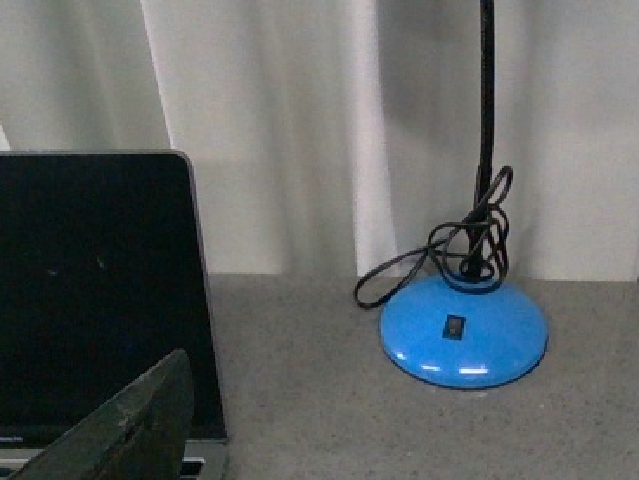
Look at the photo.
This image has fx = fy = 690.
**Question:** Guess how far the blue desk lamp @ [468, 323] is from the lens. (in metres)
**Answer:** 0.532 metres.

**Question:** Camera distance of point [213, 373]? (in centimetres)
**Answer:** 45.8 centimetres.

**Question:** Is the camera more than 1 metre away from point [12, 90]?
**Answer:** No.

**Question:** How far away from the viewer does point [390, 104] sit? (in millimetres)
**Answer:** 551 millimetres.

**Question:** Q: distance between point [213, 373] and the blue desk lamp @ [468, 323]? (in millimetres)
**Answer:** 199 millimetres.

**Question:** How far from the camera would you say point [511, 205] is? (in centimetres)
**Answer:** 59.7 centimetres.

